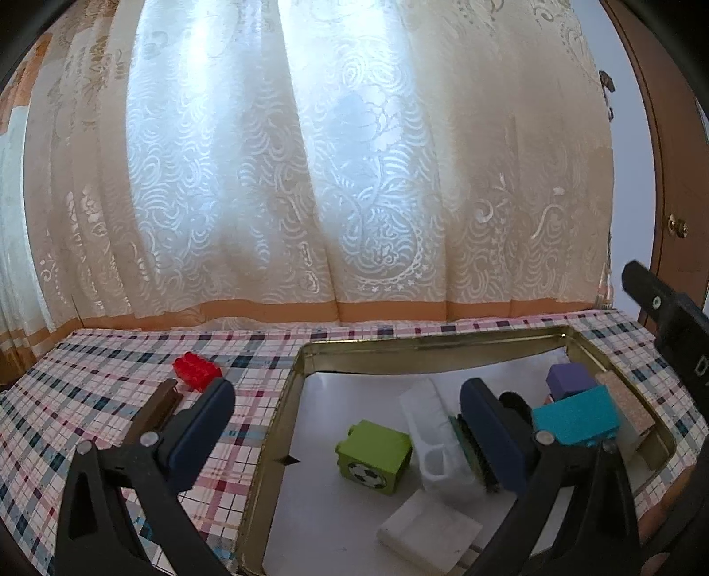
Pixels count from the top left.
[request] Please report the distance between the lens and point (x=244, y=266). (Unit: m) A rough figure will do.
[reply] 0.35 m, roughly.
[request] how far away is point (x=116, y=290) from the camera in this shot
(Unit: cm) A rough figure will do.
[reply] That's 36 cm.
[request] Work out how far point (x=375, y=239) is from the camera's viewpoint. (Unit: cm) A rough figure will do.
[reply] Depth: 31 cm.
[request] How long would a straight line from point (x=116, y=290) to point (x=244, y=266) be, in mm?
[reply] About 281 mm, straight-line.
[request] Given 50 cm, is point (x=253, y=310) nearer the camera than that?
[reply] yep
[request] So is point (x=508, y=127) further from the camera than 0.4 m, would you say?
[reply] nope
